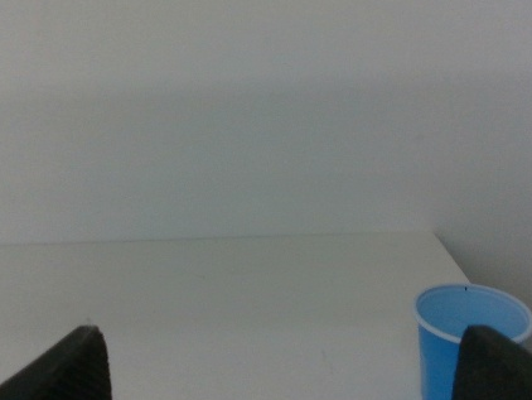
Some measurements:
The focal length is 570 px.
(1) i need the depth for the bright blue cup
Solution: Somewhere near 15.1 inches.
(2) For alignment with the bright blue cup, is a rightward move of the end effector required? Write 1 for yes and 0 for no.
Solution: 1
